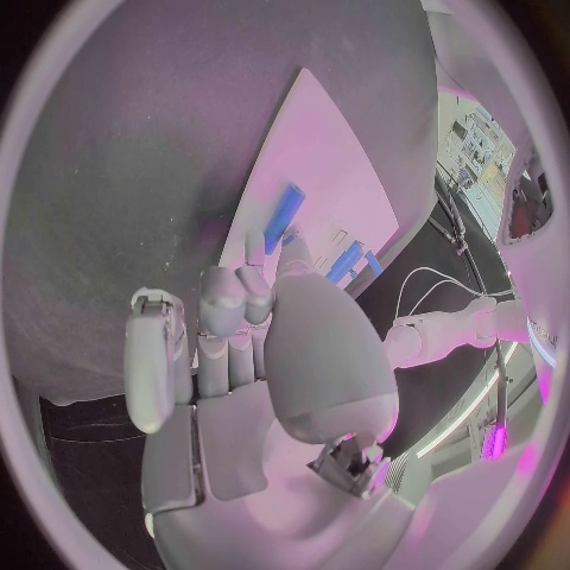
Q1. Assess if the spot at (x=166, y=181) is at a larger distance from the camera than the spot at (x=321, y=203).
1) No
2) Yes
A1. 1)

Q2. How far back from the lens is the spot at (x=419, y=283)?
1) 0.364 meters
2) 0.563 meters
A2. 2)

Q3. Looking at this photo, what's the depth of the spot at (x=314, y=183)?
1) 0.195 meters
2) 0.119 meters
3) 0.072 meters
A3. 2)

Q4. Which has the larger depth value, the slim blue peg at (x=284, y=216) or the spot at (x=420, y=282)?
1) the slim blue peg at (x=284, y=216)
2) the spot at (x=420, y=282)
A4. 2)

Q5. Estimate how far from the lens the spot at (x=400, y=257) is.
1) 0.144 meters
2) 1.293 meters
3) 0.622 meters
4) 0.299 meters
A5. 3)

